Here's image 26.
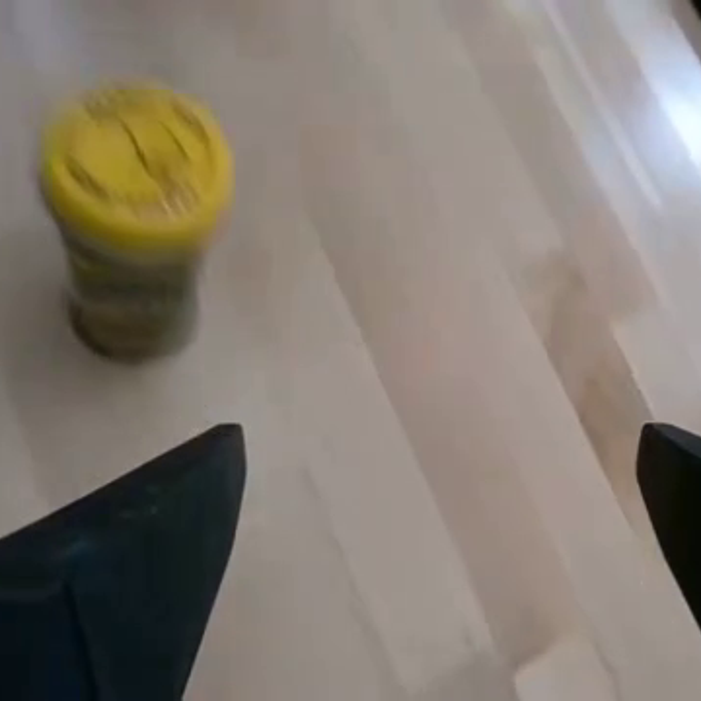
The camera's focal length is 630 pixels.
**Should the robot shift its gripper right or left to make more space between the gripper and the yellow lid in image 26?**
Right

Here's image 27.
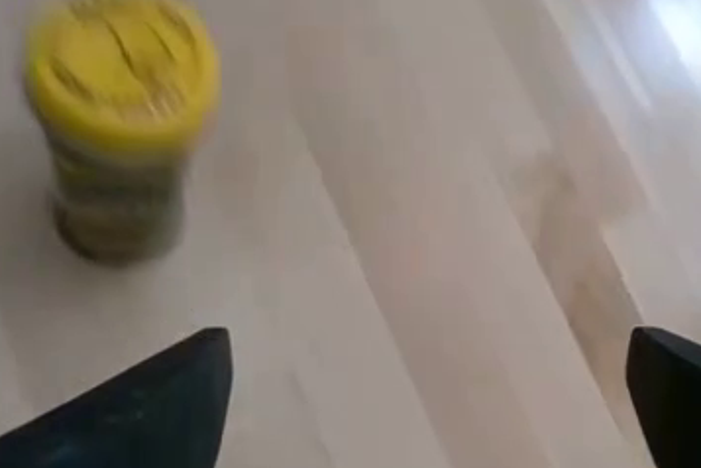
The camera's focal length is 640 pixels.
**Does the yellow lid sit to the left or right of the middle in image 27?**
Left

